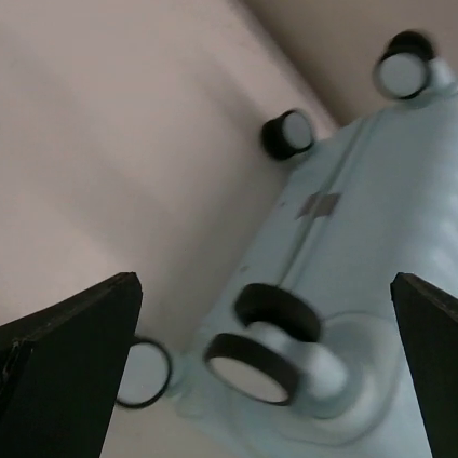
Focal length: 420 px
are your jaws left of the luggage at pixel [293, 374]? Write 1 for yes and 0 for no. Answer: 1
Does shifting the black twin caster wheel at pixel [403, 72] leftward increase its distance from the gripper? Write 1 for yes and 0 for no. Answer: 0
Depth relative to the camera, the black twin caster wheel vs the luggage: closer or farther? Answer: farther
